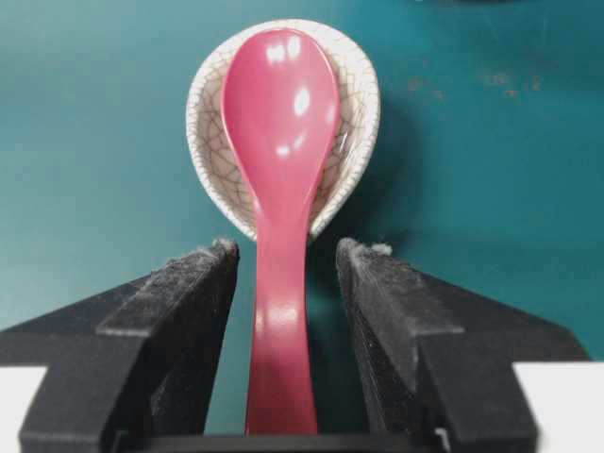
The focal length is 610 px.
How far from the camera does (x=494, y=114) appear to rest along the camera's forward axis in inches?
8.81

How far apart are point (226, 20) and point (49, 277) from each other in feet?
0.432

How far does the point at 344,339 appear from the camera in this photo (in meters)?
0.183

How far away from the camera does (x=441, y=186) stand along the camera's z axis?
0.209 metres

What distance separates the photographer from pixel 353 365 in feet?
0.587

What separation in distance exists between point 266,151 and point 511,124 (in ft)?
0.300

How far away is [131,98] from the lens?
0.242 meters

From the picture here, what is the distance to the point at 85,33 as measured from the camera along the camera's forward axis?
10.40 inches

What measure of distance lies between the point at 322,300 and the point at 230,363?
3.4 cm

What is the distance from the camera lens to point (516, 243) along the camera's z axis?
19.6cm

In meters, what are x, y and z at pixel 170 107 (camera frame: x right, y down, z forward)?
(-0.050, -0.050, 0.238)

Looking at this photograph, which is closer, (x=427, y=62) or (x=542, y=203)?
(x=542, y=203)

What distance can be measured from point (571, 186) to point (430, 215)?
4.9cm

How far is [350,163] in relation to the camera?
192 mm

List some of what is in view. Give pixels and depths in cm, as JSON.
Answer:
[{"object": "spoon", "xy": [280, 150], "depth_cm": 19.5}]

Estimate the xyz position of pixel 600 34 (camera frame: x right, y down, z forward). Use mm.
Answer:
(119, -79, 241)

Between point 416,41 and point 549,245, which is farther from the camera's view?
point 416,41
